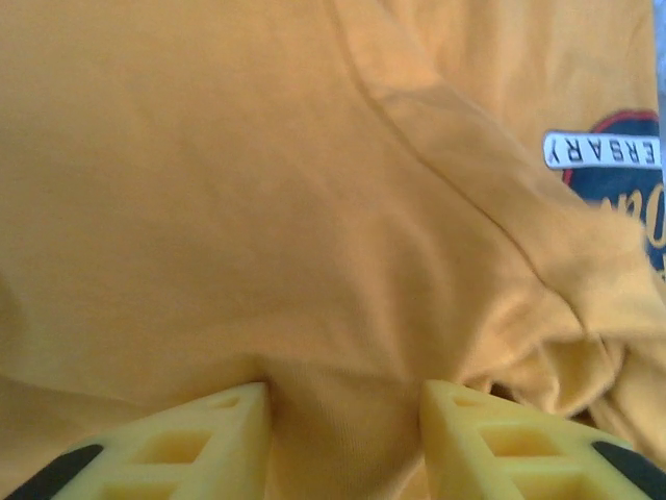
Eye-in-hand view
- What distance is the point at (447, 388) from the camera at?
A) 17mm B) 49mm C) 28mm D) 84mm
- D
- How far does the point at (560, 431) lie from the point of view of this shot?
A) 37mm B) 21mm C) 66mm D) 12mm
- C
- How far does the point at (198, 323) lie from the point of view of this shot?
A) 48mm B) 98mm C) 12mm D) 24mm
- B
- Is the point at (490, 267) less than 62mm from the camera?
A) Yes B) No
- B
